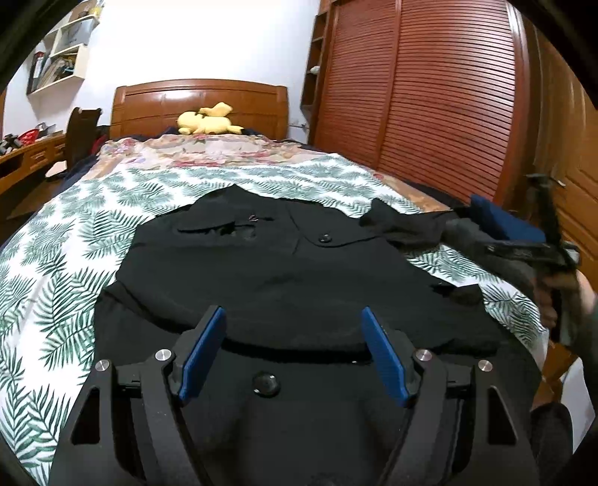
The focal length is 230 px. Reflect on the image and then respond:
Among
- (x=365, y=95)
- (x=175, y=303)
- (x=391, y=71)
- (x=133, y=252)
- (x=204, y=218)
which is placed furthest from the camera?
(x=365, y=95)

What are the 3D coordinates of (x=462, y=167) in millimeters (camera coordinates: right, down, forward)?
(651, -325, 668)

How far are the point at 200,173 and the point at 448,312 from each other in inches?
30.43

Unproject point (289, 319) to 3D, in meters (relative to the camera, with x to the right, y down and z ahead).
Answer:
(-0.004, 0.069, 0.228)

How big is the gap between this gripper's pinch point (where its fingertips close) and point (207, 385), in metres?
0.097

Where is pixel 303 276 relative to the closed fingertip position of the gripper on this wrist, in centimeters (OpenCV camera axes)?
(1.3, -0.3, 16.3)

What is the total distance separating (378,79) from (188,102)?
126.6 cm

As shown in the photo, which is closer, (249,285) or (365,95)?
(249,285)

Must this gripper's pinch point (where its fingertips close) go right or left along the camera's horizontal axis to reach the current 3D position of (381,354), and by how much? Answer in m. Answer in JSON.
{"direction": "right", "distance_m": 0.037}

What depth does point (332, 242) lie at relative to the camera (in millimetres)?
381

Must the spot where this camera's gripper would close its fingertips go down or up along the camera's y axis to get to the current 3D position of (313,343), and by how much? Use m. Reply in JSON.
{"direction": "down", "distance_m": 0.050}

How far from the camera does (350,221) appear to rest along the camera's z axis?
44.9 cm

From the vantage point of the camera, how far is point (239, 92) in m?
1.418

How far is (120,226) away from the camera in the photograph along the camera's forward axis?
347mm

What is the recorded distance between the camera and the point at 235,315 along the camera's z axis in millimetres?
220

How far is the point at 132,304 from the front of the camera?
19.5cm

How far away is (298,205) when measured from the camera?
0.480 m

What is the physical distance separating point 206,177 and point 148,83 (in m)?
1.329

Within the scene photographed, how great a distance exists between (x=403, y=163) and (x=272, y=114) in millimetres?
1183

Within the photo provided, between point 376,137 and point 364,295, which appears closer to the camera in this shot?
point 364,295

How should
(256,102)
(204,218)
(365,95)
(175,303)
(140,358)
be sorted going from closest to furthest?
(140,358) → (175,303) → (204,218) → (365,95) → (256,102)

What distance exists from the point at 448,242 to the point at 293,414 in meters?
0.498

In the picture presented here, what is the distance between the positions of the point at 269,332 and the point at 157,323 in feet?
0.367

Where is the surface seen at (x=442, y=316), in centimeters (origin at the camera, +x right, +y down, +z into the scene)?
(18.1, 7.8, 22.8)

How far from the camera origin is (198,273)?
0.264m

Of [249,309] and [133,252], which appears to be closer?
[249,309]

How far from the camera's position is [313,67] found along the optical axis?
1375 millimetres
